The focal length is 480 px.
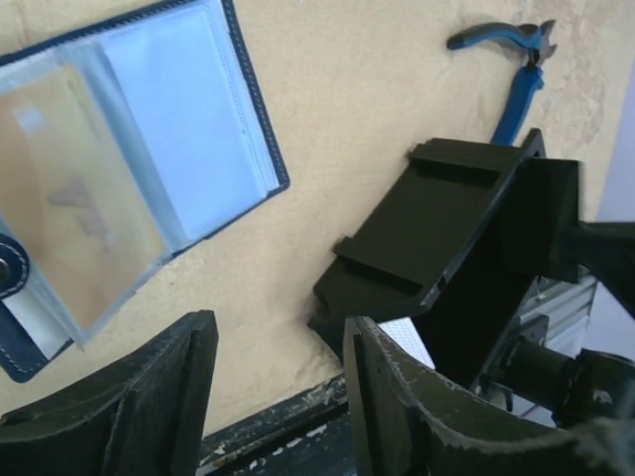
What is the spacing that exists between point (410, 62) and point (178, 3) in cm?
17.4

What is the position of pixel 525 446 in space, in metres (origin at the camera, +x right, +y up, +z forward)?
(0.018, -0.018, 0.042)

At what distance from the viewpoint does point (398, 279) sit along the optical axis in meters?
0.265

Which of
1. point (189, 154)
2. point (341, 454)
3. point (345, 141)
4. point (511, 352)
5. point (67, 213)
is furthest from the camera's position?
point (511, 352)

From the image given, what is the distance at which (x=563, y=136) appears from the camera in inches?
21.04

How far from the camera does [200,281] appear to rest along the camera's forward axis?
9.60 inches

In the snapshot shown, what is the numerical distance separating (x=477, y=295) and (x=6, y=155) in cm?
30.0

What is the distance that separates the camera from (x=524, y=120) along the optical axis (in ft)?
1.365

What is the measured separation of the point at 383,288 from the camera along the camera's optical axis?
0.272 meters

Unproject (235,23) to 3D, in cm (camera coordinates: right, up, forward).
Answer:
(-3.7, 9.8, 21.6)

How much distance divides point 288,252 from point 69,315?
0.441ft

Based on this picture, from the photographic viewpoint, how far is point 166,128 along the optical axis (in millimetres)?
200

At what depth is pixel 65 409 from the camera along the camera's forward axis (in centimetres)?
7.3

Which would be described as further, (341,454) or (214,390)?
(341,454)

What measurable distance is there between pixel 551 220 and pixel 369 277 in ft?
0.390

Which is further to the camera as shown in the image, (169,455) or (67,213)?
(67,213)

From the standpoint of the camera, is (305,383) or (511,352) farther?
(511,352)

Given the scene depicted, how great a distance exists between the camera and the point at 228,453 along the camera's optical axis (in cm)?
28.9

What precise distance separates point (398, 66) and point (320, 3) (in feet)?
0.251

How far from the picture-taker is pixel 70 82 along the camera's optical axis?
16.8 cm

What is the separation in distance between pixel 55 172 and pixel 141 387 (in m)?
0.115

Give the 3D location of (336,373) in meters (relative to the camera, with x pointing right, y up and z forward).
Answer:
(0.013, -0.099, 0.347)

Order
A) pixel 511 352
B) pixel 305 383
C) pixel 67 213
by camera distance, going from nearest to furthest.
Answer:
pixel 67 213
pixel 305 383
pixel 511 352
